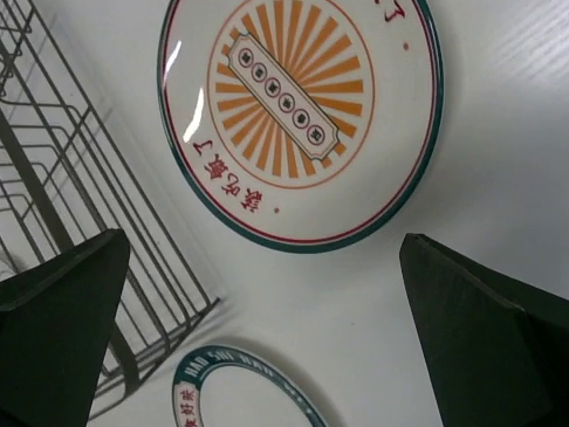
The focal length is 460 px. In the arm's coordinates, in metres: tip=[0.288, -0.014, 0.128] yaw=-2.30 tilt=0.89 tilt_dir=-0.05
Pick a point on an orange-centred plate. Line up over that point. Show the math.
Orange-centred plate: pixel (302, 77)
Going straight down, the gripper lands at: (407, 177)
Error right in the picture ≈ -0.071 m
Error up in the picture ≈ 0.052 m
Picture right, in the arm's axes = (cos(yaw), sin(yaw)) = (cos(-2.30), sin(-2.30)) = (-0.666, -0.746)
Picture up, in the arm's axes = (-sin(yaw), cos(yaw)) = (0.746, -0.666)
Move = error right × picture right + error up × picture up = -0.071 × (-0.666, -0.746) + 0.052 × (0.746, -0.666) = (0.086, 0.018) m
Goal = tip + move = (0.288, -0.014) + (0.086, 0.018) = (0.374, 0.004) m
Distance to move = √(0.086² + 0.018²) = 0.088 m
Already lined up (within 0.02 m)? 0.088 ≥ 0.02, so no
